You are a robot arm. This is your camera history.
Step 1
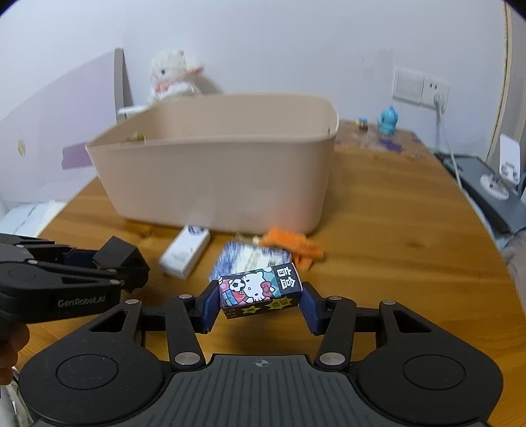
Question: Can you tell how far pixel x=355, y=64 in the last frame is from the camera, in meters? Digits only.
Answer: 0.491

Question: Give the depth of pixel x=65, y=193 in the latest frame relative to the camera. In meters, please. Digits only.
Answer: 0.817

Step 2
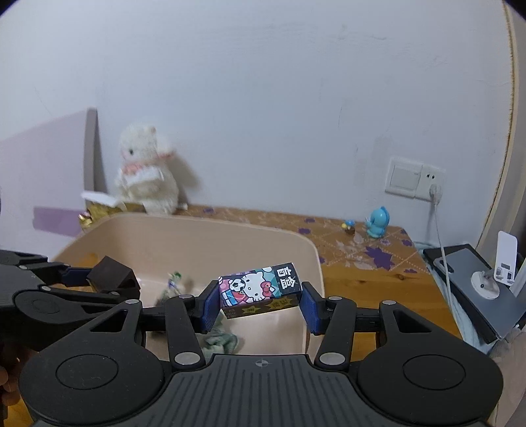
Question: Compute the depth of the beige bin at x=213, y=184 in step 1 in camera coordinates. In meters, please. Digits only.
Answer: 0.220

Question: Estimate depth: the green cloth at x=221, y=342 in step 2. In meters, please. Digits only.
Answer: 0.254

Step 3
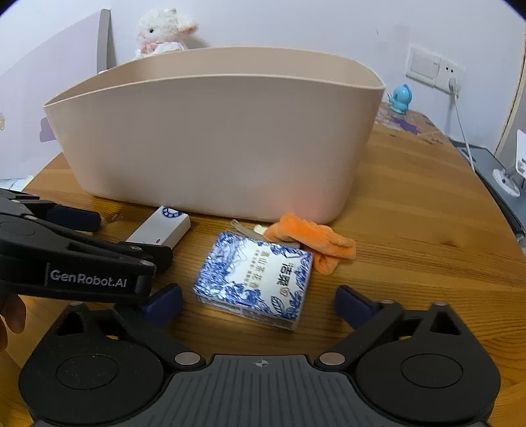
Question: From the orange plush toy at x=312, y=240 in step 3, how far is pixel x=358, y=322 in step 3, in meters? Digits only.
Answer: 0.059

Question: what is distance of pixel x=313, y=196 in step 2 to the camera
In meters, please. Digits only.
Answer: 0.584

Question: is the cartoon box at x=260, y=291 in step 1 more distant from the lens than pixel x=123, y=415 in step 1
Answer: yes

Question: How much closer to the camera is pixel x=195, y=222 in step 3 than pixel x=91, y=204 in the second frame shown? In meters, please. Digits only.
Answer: 0.260

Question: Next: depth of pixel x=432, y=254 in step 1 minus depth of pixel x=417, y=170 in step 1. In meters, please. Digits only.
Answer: -0.149

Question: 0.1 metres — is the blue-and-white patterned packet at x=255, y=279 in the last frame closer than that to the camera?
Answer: no

